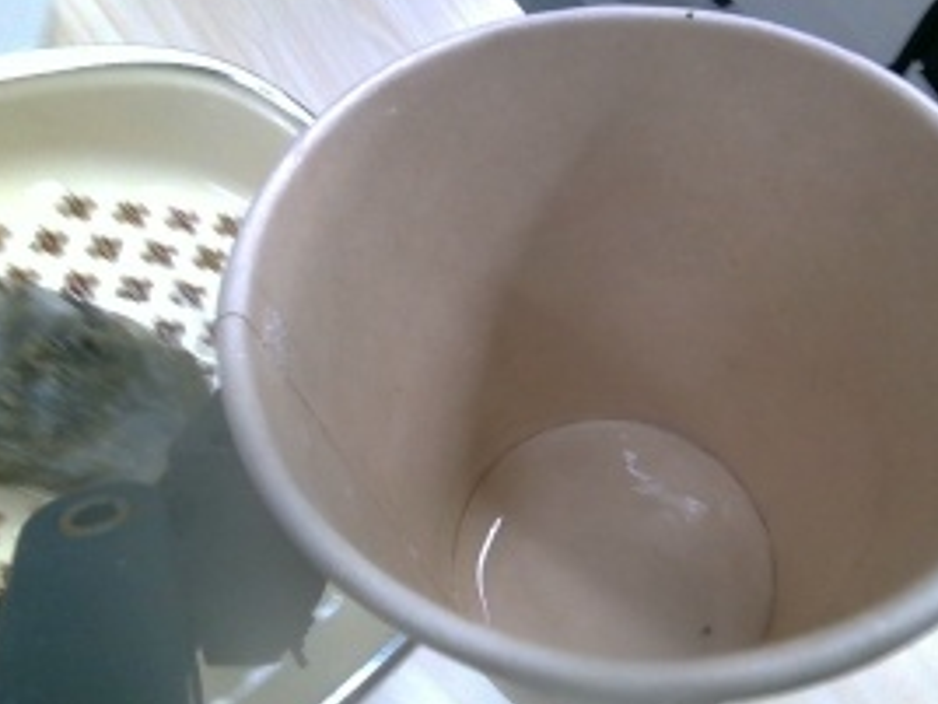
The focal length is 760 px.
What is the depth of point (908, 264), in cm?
8.5
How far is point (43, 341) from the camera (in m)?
0.147
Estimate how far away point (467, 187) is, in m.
0.099
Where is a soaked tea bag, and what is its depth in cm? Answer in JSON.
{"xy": [54, 401], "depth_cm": 14.2}
